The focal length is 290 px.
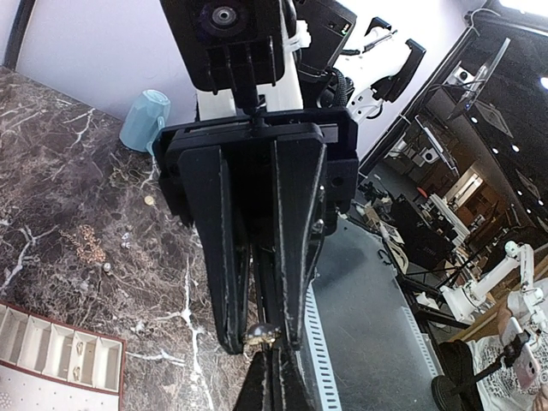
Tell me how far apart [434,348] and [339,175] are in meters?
0.744

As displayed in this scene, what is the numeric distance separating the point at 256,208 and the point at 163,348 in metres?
0.250

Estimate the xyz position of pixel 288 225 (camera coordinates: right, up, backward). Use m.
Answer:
(0.007, -0.006, -0.101)

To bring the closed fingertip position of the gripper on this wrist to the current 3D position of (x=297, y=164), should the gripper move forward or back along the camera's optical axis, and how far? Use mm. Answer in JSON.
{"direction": "forward", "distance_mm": 19}

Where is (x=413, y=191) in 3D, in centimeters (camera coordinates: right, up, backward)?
(254.4, 27.0, -467.8)

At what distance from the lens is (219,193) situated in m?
0.110

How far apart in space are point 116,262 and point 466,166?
224.76 inches

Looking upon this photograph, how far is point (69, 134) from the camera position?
1.481 feet

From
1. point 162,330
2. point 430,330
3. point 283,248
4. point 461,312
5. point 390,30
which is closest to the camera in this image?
point 283,248

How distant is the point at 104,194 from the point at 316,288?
0.414 meters

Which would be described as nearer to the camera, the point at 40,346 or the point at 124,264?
the point at 40,346

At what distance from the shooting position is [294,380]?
0.233ft

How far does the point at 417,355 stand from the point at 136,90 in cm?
91.0

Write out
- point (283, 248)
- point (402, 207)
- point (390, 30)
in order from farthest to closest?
point (402, 207), point (390, 30), point (283, 248)

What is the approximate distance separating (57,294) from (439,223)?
4052 millimetres

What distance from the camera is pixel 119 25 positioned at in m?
0.520

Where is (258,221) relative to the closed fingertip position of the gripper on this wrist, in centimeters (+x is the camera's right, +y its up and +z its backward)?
(-0.7, 4.7, -4.7)

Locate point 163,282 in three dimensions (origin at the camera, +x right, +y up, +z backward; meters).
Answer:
(-0.136, -0.101, -0.365)

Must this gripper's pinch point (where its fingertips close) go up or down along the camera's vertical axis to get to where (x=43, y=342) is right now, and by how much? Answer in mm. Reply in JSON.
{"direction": "down", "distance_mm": 78}

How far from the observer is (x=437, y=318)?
0.742 m

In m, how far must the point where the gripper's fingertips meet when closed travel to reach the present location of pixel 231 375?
0.273

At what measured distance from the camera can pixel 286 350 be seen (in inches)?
3.37

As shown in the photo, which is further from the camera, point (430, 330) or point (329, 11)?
point (430, 330)

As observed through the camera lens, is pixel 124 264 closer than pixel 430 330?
Yes

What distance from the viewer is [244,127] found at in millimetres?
132

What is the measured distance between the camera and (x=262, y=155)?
12.5cm

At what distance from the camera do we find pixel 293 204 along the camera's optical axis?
10.5 cm
